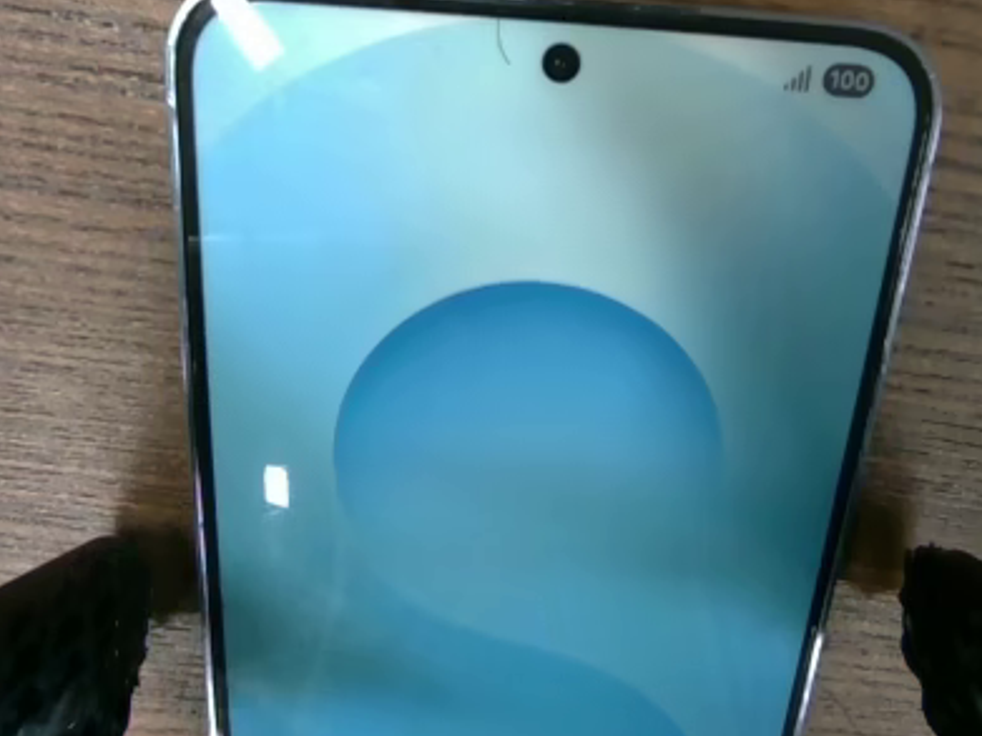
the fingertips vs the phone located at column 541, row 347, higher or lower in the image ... lower
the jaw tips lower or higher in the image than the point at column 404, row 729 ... higher
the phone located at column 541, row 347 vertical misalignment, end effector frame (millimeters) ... up: 29
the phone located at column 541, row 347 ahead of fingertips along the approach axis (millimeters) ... 5
